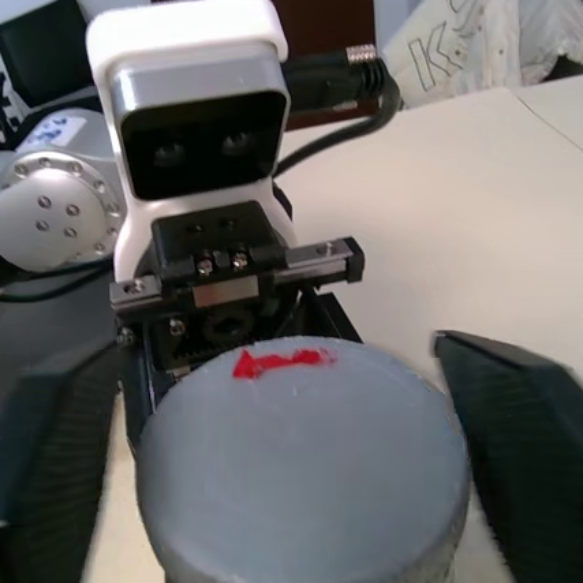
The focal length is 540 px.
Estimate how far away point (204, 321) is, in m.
0.15
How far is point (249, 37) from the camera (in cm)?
12.1
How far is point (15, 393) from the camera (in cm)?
7.3
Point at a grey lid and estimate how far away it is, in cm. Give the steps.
Position in the image: (305, 489)
Endpoints: (138, 484), (467, 484)
Size in the image = 467 - 138 = 329 px
Physical size ≈ 4.5 cm
Depth = focal length × physical size / size in the image = 540 × 4.5 / 329 = 7.4 cm
